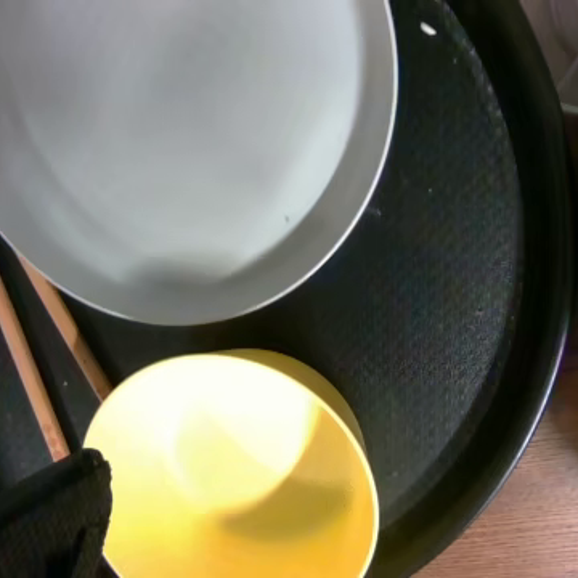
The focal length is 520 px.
Can you tell me the distance from the gripper's fingers to the bowl at x=225, y=439, in meters?
Answer:
Around 0.162 m
How far past the fingertips, in the pointing direction, is the shallow black tray at x=426, y=320, in meters?
Answer:
Around 0.124 m
Is the pointing axis of your fingers within 0.027 m of the shallow black tray at x=426, y=320? (yes/no)
Answer:
No
